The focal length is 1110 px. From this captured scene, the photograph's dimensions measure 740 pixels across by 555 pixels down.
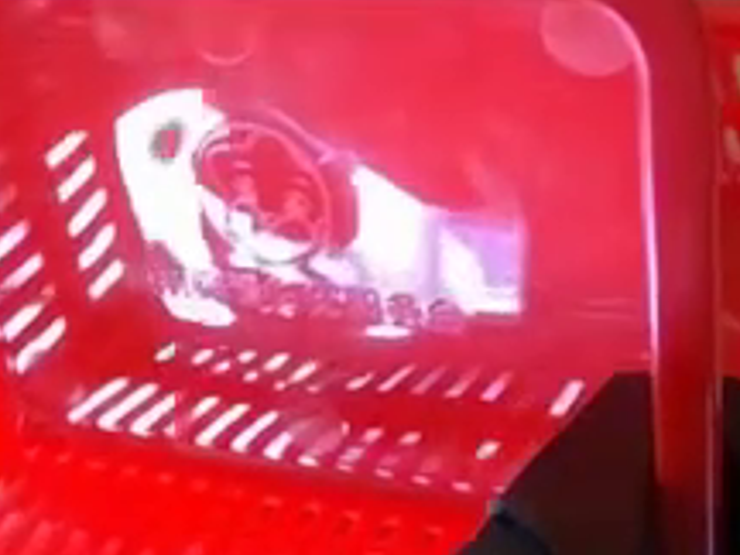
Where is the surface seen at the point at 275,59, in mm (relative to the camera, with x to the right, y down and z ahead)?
(-13, -33, 173)

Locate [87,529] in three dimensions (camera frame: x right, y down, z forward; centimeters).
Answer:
(-4.5, 4.1, 19.6)

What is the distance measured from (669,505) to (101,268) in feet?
0.458

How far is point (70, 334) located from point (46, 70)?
0.048 meters

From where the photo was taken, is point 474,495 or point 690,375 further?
point 474,495

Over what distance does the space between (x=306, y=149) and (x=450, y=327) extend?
3.6 cm

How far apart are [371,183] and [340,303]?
0.076ft

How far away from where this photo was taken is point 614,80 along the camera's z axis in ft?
0.491

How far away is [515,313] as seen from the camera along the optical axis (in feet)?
0.576

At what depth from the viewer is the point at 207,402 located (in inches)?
7.93

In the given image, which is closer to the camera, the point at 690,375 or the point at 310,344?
the point at 690,375

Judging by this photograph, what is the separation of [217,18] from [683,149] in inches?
4.40

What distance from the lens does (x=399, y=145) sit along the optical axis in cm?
17.1

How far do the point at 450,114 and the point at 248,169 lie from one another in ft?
0.124

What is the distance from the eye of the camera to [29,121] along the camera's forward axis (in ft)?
0.642

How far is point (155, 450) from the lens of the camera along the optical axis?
0.663 ft

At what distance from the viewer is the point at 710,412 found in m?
0.084

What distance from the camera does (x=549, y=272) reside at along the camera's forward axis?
0.556 feet

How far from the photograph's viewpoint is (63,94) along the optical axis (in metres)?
0.191

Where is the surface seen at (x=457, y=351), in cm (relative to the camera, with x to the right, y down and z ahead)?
(1.5, 1.2, 18.4)
